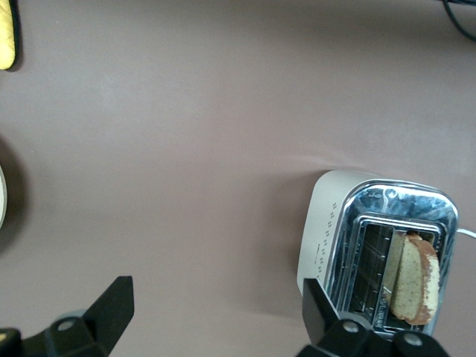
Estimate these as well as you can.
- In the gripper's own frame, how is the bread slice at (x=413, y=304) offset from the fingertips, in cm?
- 22.5 cm right, then 11.4 cm down, then 17.1 cm forward
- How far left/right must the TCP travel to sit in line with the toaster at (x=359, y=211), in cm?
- 16.3 cm right
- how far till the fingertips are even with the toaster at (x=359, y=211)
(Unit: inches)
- 7.7 in
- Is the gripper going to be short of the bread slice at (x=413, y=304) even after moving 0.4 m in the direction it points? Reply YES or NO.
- NO
